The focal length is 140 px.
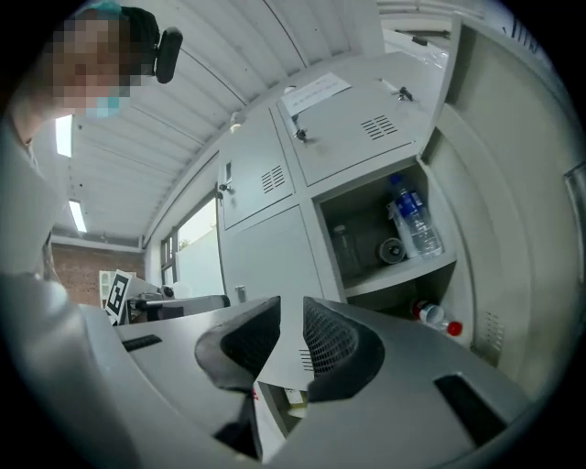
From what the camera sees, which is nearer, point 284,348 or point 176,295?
point 284,348

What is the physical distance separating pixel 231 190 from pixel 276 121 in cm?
28.1

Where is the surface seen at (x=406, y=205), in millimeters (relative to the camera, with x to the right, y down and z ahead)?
(277, -64, 280)

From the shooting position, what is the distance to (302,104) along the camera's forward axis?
13.81 inches

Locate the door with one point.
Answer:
(526, 183)

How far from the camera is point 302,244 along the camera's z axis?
0.289 m

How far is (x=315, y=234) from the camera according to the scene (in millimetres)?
279

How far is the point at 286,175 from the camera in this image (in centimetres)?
33.6

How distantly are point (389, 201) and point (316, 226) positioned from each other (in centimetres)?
35.7

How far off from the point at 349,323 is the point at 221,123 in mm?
1918

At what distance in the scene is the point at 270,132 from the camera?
393 mm

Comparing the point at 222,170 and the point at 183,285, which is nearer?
the point at 222,170

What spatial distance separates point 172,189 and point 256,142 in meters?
2.215

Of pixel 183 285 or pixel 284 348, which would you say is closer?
pixel 284 348

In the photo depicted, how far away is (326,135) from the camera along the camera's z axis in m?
0.300

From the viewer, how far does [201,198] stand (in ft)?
6.328

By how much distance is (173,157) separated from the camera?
1.359m

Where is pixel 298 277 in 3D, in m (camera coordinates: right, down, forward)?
(0.012, 0.094, 0.281)
